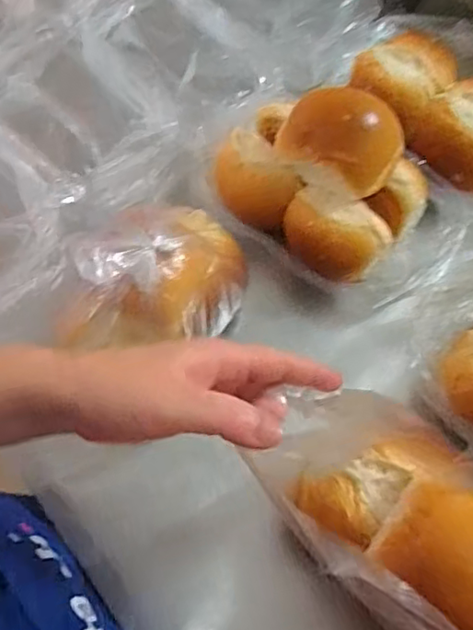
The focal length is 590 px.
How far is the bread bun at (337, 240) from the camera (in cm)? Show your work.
Endpoints: (295, 194), (369, 265)
Actual span: about 11.9 cm
Span in the image = sqrt((369 - 295)^2 + (265 - 194)^2) = 103 px
Distance = focal length * actual span / span in the image = 590 * 11.9 / 103 = 68.2 cm
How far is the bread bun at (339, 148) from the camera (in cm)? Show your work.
Endpoints: (293, 107), (394, 167)
Actual span: about 12.7 cm
Span in the image = sqrt((394 - 293)^2 + (167 - 107)^2) = 117 px
Distance = focal length * actual span / span in the image = 590 * 12.7 / 117 = 64.0 cm
